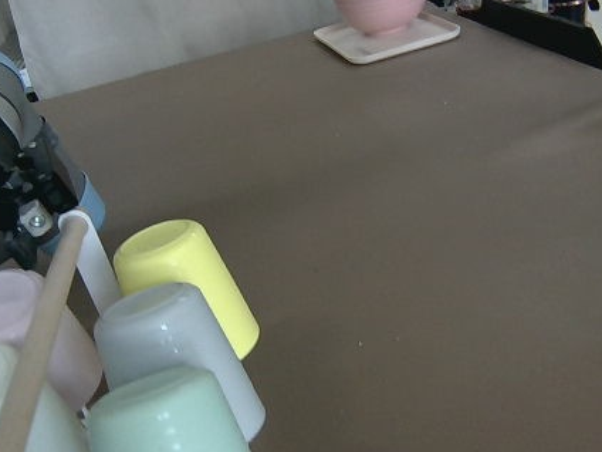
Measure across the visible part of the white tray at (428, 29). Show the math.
True size ≈ 25.1 cm
Edges: (328, 46), (459, 30)
Size in pixels = √((459 - 328)² + (46 - 30)²) = 132 px
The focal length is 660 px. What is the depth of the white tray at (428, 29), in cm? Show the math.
Distance = focal length · true size / size in pixels = 660 · 25.1 / 132 = 125.5 cm
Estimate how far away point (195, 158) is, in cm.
94.3
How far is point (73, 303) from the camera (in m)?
0.671
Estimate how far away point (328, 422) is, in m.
0.457
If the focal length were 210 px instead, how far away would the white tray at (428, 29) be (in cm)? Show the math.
Distance = focal length · true size / size in pixels = 210 · 25.1 / 132 = 39.9 cm
